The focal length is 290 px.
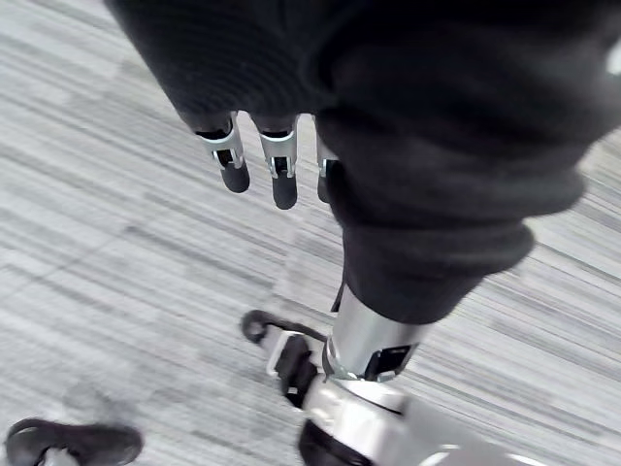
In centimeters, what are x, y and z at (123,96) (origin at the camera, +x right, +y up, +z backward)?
(-38.3, 28.9, -57.0)

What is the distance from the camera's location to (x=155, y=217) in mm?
569

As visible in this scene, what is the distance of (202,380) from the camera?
55.9 centimetres

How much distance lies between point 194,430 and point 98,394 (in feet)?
0.619

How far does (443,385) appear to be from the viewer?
1.978ft

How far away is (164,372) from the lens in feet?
1.818

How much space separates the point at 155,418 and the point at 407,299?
2.033 ft

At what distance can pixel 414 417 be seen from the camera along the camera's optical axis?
0.280m

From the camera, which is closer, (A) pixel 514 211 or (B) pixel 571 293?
(A) pixel 514 211

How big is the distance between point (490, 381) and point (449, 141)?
0.715 metres

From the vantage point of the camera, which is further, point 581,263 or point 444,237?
point 581,263

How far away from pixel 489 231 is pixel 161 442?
0.681 m

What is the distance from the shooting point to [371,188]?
85 mm

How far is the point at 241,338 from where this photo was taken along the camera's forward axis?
0.571 metres

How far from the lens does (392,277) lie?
4.36 inches

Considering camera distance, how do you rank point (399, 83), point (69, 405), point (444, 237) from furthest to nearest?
1. point (69, 405)
2. point (444, 237)
3. point (399, 83)

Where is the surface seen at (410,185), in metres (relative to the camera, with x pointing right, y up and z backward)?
(0.025, 0.016, -0.079)

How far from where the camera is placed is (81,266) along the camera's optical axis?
55.2 centimetres

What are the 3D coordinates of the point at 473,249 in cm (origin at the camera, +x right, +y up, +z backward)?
(4.7, -0.2, -8.9)

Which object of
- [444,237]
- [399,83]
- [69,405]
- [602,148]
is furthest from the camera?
[602,148]

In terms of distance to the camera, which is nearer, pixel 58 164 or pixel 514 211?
pixel 514 211

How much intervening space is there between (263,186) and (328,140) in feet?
1.754

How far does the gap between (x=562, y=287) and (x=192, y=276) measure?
79.8 centimetres
